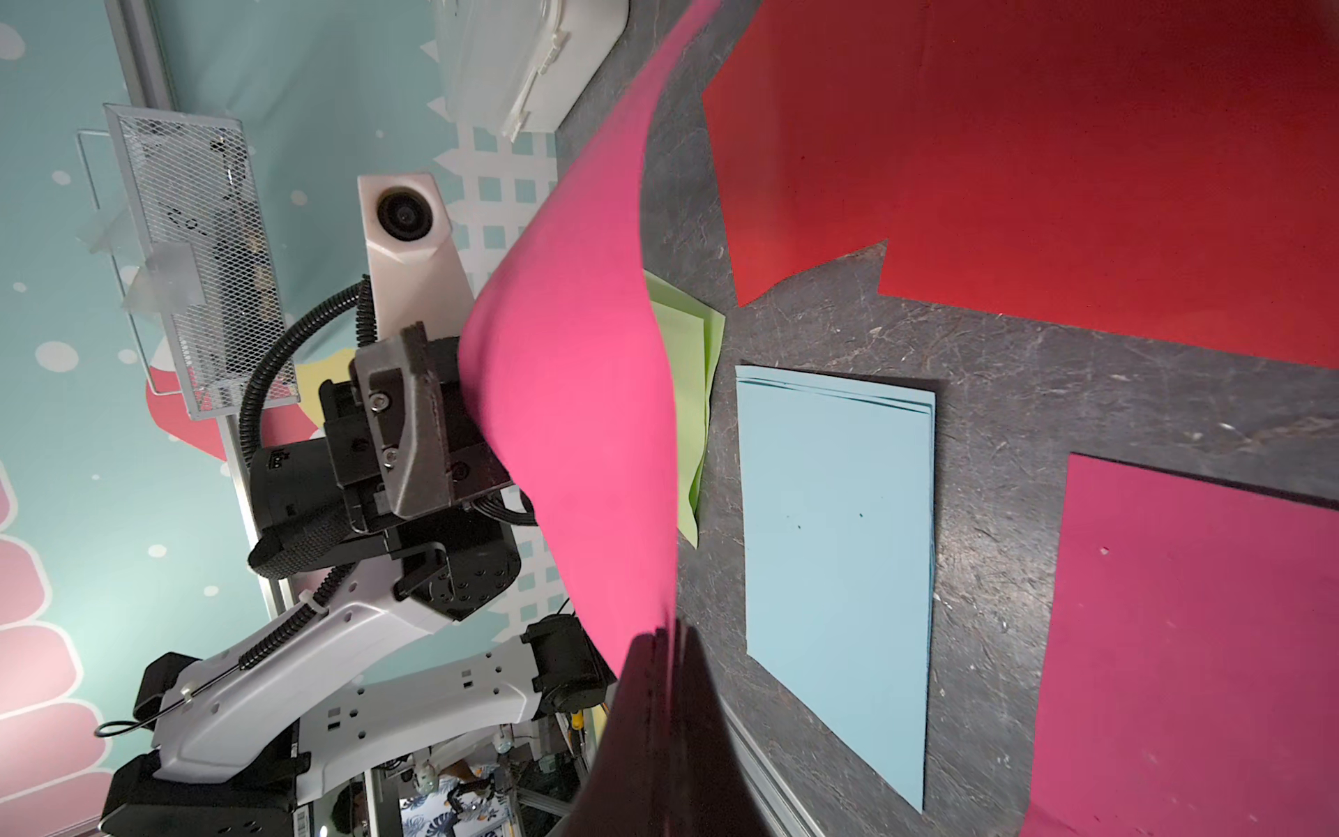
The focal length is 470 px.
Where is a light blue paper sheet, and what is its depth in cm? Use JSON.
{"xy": [834, 437], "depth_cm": 27.4}
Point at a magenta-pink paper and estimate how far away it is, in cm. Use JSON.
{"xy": [1188, 716], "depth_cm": 15.8}
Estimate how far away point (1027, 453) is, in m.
0.190
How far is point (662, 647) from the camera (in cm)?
8.8
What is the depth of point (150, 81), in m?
0.467
